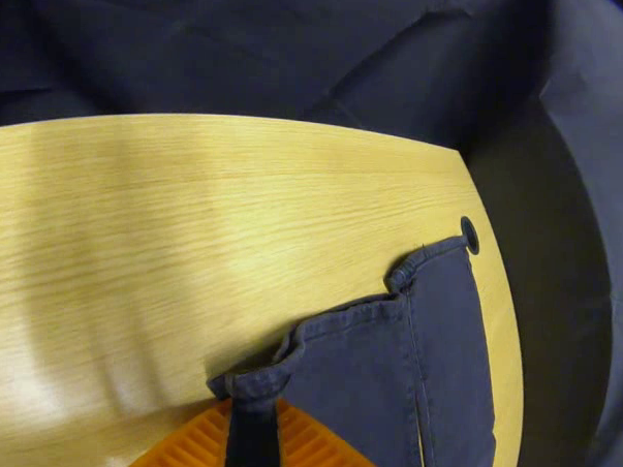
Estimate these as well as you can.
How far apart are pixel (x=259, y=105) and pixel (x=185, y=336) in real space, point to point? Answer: around 58.8 centimeters
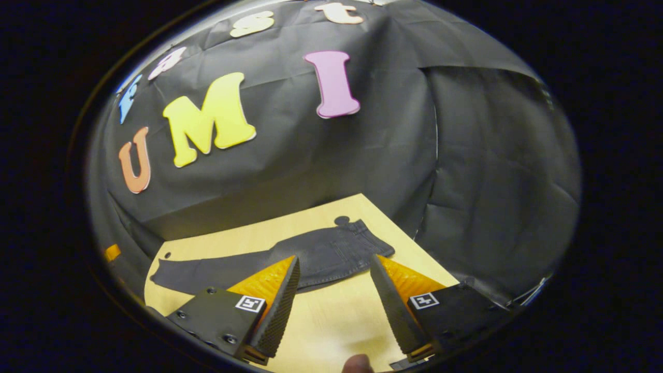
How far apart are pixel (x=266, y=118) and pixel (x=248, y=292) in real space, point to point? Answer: around 54.1 centimeters
